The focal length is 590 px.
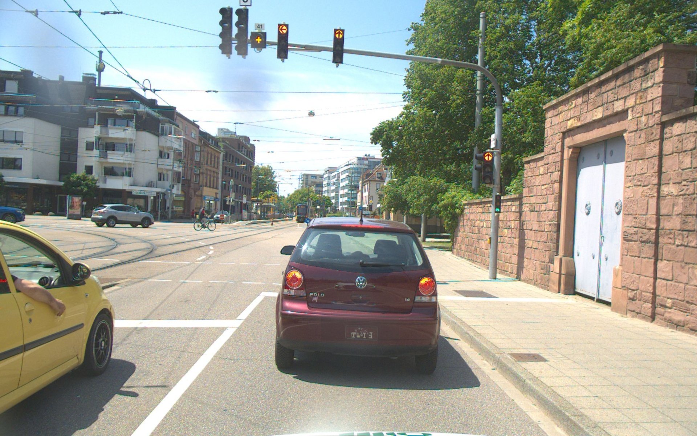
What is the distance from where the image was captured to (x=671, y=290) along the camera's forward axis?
820 centimetres

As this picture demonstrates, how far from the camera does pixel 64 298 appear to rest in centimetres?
466

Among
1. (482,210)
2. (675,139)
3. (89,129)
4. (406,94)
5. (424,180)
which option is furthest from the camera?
(89,129)

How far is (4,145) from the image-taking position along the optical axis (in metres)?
64.0

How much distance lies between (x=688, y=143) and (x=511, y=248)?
8.20 meters

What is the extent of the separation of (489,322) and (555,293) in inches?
171

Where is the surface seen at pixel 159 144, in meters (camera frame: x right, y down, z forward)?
(-25.03, -8.62, 75.51)

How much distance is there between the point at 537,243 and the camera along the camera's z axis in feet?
45.3

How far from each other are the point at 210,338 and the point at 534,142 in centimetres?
1860

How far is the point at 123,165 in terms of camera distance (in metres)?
70.3

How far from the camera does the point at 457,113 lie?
25276 millimetres

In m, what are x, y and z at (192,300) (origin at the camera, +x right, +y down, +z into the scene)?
(-2.72, 1.38, 9.88)

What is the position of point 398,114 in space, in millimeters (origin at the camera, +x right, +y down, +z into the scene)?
(1953, -4228, 25978)

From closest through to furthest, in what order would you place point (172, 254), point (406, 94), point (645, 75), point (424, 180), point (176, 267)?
point (645, 75) → point (176, 267) → point (172, 254) → point (406, 94) → point (424, 180)

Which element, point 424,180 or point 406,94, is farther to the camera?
point 424,180

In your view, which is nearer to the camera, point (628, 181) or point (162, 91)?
point (628, 181)

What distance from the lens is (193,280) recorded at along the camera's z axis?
1267 cm

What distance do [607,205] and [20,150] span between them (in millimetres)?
67600

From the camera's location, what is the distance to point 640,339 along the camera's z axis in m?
7.07

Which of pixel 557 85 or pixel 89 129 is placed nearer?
pixel 557 85

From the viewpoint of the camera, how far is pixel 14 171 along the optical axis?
64.0m

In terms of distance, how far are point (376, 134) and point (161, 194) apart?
47806mm

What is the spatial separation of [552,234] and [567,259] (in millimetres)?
804
